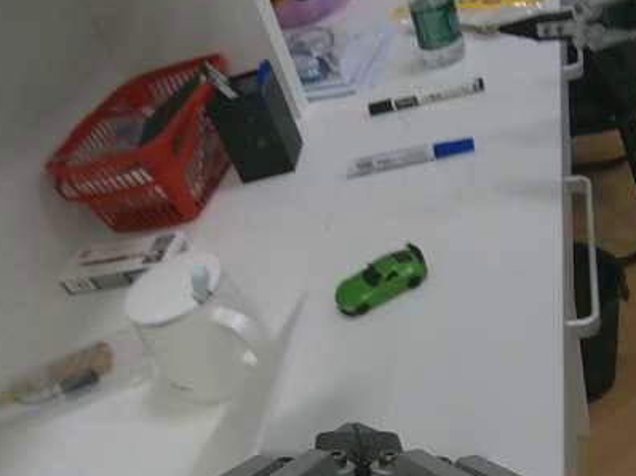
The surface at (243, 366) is 0.025 meters above the work surface.
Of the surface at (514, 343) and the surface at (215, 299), the surface at (514, 343) is lower.
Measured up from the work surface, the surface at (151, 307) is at 0.095 meters.
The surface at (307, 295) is 0.000 meters above the work surface.
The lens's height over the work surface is 0.352 meters.
